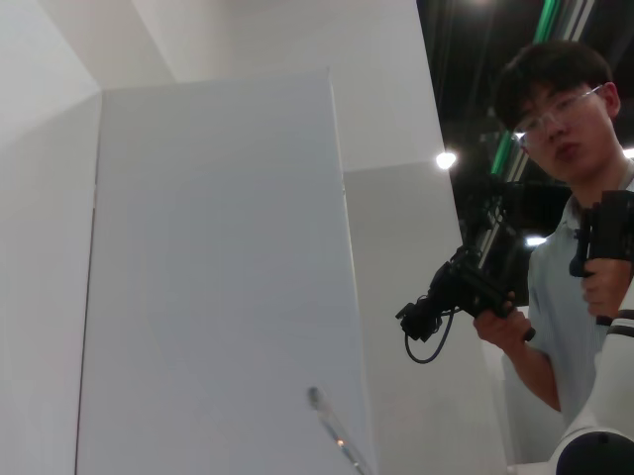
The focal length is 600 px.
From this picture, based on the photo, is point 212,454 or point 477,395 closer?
point 212,454

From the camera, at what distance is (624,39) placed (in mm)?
3204

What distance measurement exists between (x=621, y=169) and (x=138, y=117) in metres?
0.76

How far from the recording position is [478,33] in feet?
12.93

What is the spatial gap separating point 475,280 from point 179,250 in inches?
17.91

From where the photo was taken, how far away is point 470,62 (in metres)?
4.17

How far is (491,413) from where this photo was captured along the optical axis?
5.687 ft

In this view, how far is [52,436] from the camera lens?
71.7cm

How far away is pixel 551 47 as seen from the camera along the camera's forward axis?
0.91m

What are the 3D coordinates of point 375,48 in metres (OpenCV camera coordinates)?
(0.240, -0.705, 2.231)

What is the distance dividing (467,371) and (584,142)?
100.5cm

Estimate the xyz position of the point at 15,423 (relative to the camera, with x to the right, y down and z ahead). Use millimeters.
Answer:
(-315, 196, 651)

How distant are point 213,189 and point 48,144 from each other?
228 mm

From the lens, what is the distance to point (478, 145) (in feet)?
15.79

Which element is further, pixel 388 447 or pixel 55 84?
pixel 388 447

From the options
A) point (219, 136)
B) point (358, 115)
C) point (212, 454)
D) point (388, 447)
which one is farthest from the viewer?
point (358, 115)

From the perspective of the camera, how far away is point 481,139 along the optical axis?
4.76 meters

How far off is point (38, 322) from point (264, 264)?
29.3 centimetres

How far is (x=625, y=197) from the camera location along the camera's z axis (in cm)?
78.1

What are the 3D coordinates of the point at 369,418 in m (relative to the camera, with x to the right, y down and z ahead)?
(0.074, 0.225, 0.763)

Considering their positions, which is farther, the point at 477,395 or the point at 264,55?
the point at 264,55

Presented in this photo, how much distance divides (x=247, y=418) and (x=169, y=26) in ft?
3.14

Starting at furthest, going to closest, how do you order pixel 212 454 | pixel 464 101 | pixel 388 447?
1. pixel 464 101
2. pixel 388 447
3. pixel 212 454
